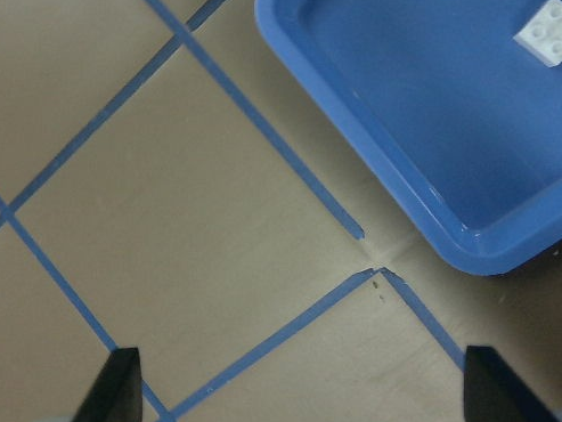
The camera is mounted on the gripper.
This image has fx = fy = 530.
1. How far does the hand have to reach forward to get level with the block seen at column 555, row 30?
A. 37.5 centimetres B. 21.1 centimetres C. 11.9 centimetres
B
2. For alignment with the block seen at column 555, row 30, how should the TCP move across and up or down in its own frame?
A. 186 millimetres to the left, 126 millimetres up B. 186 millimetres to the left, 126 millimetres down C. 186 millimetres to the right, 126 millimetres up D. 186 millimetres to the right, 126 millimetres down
C
